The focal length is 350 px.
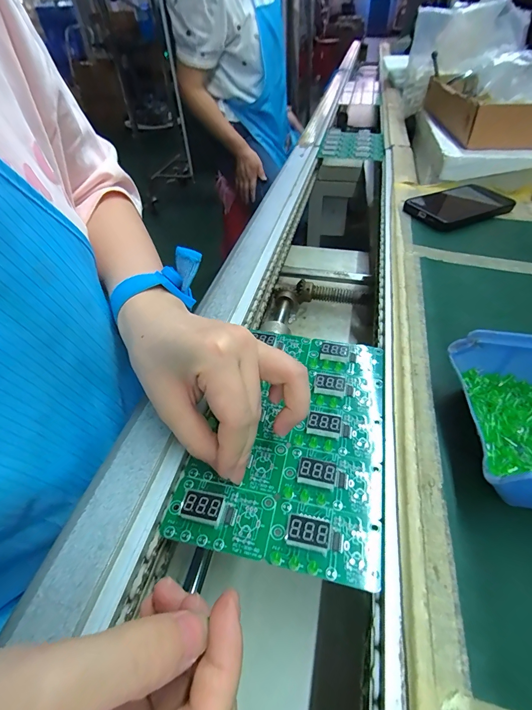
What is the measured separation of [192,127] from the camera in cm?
189.3

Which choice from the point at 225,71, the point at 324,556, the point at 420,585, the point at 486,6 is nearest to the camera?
the point at 420,585

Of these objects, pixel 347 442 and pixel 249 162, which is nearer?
pixel 347 442

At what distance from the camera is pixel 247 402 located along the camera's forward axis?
19.8 cm

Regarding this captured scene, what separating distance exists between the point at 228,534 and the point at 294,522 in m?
0.039

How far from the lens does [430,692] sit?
0.146 m

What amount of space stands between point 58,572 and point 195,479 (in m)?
0.083

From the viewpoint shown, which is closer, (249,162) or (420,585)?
(420,585)

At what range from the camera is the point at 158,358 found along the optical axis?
209 millimetres

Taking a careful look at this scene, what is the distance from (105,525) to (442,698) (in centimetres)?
17.8

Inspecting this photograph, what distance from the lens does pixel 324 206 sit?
1.102m

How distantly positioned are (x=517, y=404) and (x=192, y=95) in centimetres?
128.1

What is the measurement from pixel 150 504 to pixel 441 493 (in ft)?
0.563

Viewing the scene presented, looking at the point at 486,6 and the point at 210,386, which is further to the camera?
the point at 486,6

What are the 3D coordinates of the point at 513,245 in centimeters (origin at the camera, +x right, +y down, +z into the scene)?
(29.8, -13.2, 42.5)

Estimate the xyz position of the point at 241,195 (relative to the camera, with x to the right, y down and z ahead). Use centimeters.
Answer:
(-8.7, -56.7, 125.4)

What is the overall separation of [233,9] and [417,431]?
47.94 inches

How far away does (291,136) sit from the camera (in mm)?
1391

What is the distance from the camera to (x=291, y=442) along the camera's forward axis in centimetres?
24.7

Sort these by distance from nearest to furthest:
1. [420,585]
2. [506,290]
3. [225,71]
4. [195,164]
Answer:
1. [420,585]
2. [506,290]
3. [225,71]
4. [195,164]

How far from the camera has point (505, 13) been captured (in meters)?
0.742

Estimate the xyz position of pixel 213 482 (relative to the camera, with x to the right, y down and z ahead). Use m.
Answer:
(-0.034, 0.082, 0.227)

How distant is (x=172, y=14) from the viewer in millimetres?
912
